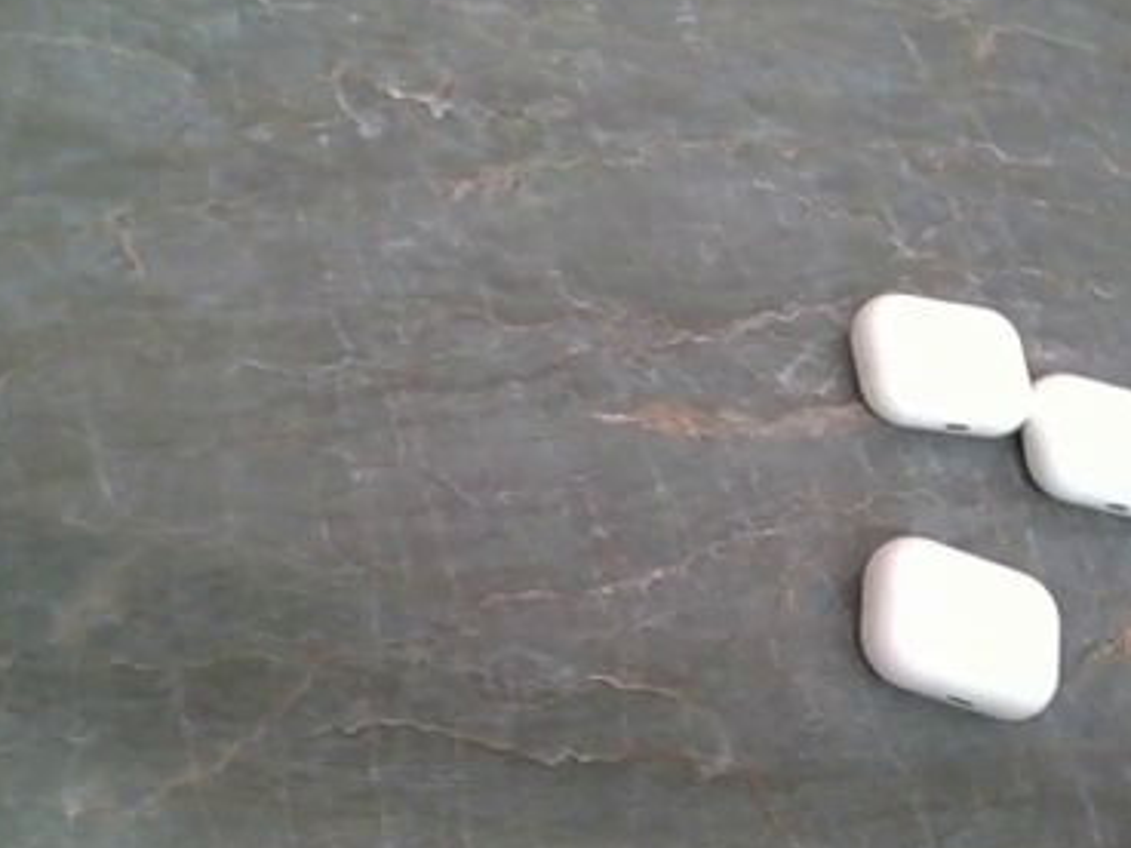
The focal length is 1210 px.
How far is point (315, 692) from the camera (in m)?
0.281
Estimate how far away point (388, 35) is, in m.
0.380
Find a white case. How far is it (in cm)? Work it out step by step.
Position in the image: (960, 631)
Endpoints: (863, 596), (1059, 661)
Apparent span = sqrt((1059 - 863)**2 + (661 - 596)**2) = 206 px
Actual span ~ 5.8 cm
Distance from the camera = focal length * actual span / apparent span = 1210 * 5.8 / 206 = 34.1 cm
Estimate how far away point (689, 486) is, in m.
0.343
